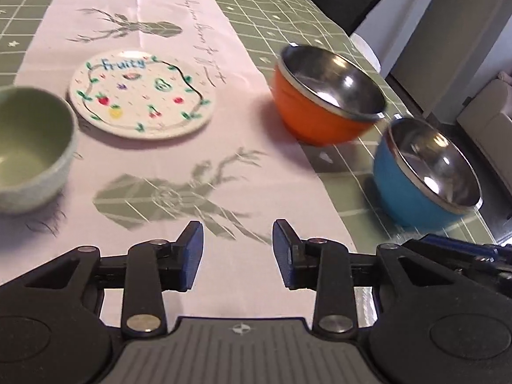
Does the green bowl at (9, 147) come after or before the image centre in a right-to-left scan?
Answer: After.
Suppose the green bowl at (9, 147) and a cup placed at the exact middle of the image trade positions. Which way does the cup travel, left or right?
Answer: Left.
